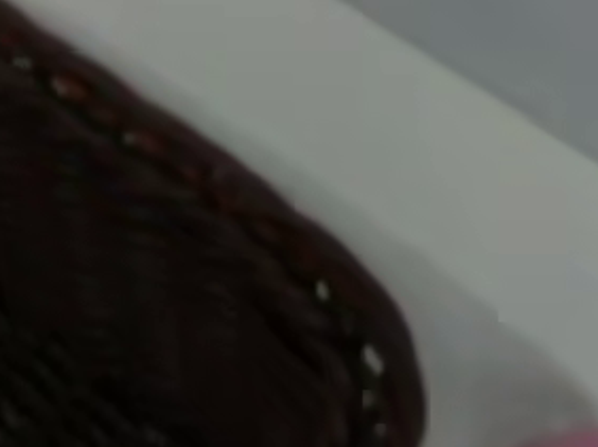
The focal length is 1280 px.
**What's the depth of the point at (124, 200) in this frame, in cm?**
Roughly 27.7 cm

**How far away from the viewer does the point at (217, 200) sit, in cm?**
Roughly 25.9 cm

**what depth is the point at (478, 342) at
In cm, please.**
Roughly 33.5 cm

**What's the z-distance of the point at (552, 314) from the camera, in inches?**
Roughly 13.2 in

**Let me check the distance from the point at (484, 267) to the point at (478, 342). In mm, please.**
Roughly 22 mm

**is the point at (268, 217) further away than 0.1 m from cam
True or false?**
True

